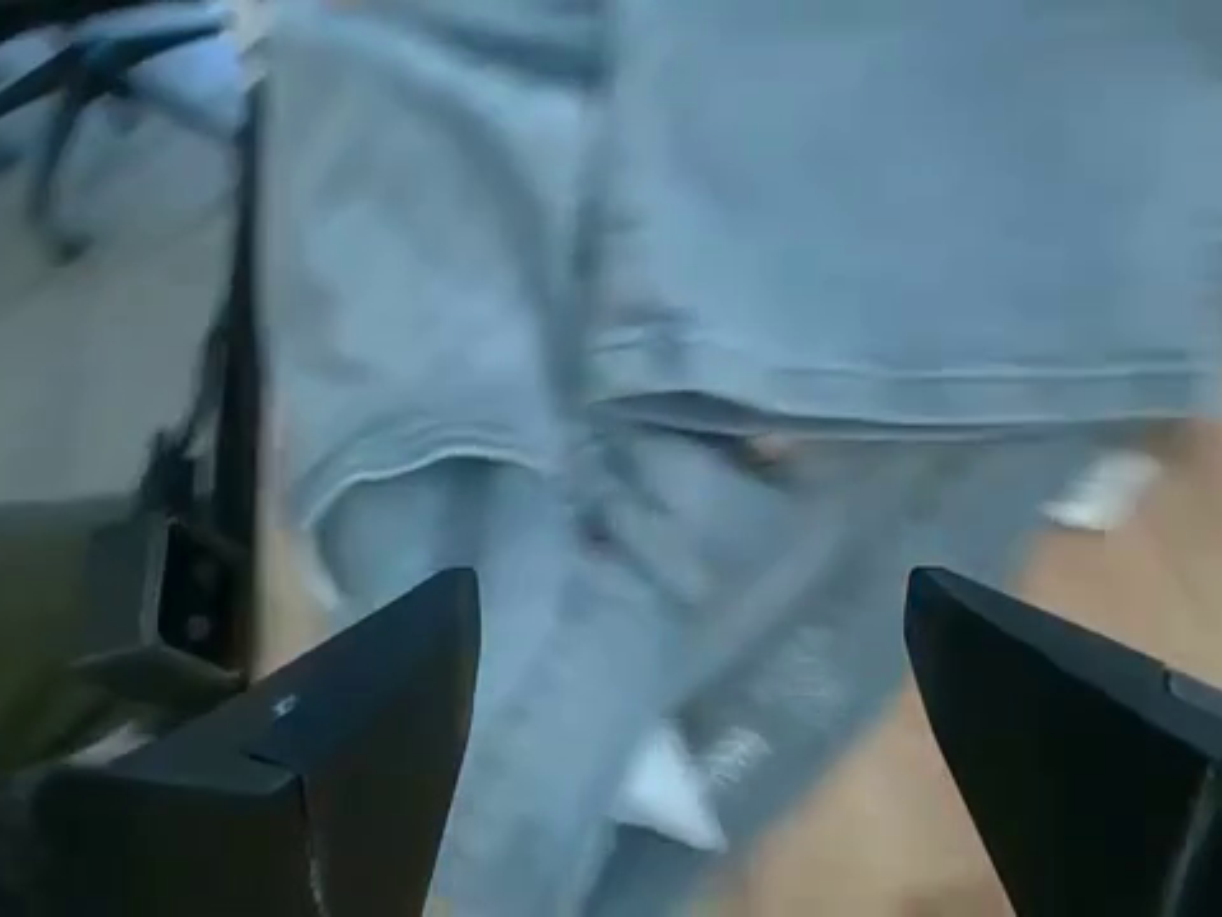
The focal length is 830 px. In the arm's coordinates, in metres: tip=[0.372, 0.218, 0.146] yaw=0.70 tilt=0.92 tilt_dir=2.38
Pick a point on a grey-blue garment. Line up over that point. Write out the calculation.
Grey-blue garment: at (846, 225)
Spot straight below the gripper: (741, 792)
Gap right in the picture ≈ 0.043 m
Gap up in the picture ≈ 0.143 m
Picture right, in the arm's axes = (cos(yaw), sin(yaw)) = (cos(0.70), sin(0.70)) = (0.765, 0.644)
Picture up, in the arm's axes = (-sin(yaw), cos(yaw)) = (-0.644, 0.765)
Move = gap right × picture right + gap up × picture up = 0.043 × (0.765, 0.644) + 0.143 × (-0.644, 0.765) = (-0.059, 0.137) m
Goal = tip + move = (0.372, 0.218) + (-0.059, 0.137) = (0.313, 0.355) m
Length of the move = √((-0.059)² + 0.137²) = 0.149 m
Lined up before moving (within 0.02 m)? 0.149 ≥ 0.02, so no
